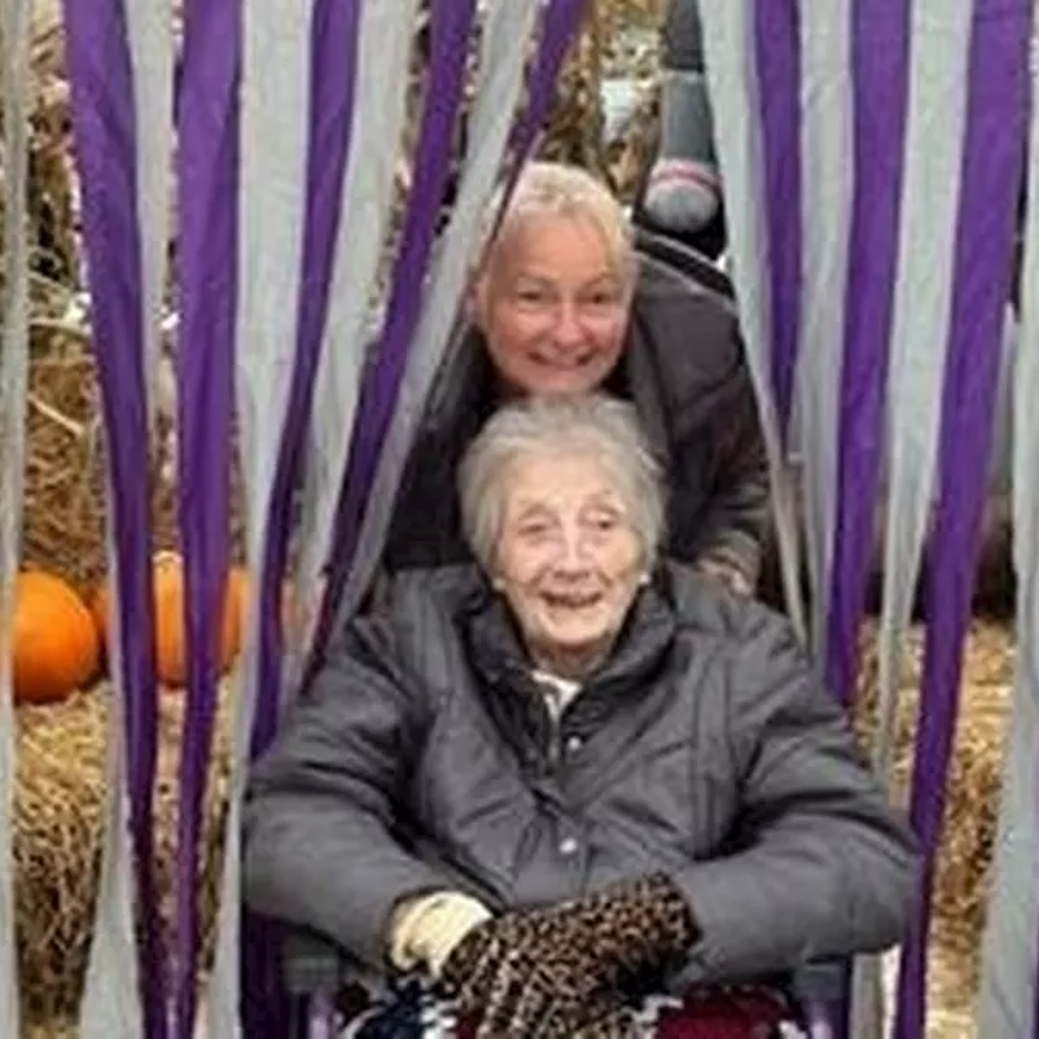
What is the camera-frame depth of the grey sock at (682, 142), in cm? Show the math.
Edges: (702, 74), (675, 232)
Actual size across the line of sight ≈ 26.2 cm
Size in pixels = √((702 - 675)² + (232 - 74)²) = 160 px
Focal length ≈ 3250 px
Depth = focal length · actual size / size in pixels = 3250 · 26.2 / 160 = 532.2 cm
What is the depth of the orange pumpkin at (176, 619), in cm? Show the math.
Edges: (92, 611), (247, 611)
Actual size across the line of sight ≈ 20.1 cm
Size in pixels = 247 - 92 = 155 px
Depth = focal length · actual size / size in pixels = 3250 · 20.1 / 155 = 421.5 cm
